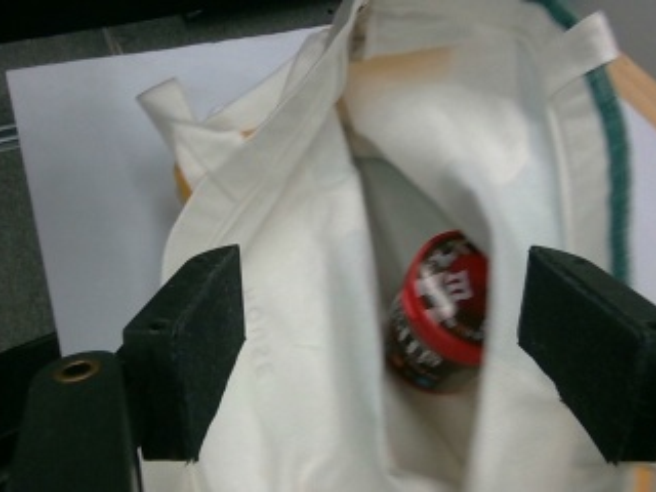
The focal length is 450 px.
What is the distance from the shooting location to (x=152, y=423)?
0.07 meters

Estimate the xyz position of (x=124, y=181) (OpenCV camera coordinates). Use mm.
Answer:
(-140, -45, 312)

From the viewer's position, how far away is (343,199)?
27.7 centimetres

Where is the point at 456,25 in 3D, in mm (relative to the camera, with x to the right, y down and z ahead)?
(70, -120, 239)

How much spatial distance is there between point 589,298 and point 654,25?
1.58 meters

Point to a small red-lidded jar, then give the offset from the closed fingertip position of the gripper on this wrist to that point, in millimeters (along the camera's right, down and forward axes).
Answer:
[439,308], offset (36, 21, 83)

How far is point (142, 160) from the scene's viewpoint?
322mm

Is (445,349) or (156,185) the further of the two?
(156,185)

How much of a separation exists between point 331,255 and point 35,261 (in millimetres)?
987

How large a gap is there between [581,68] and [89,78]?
348mm

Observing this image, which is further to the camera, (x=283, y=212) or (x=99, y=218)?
(x=99, y=218)

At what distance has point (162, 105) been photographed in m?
0.26

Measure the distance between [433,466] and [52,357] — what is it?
12.14 inches

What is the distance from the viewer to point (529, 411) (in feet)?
0.54

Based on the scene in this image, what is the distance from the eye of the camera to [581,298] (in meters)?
0.08

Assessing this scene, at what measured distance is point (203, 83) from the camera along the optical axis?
36.7 cm

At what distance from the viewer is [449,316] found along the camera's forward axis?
0.19 meters

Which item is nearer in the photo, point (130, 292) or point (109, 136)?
point (130, 292)
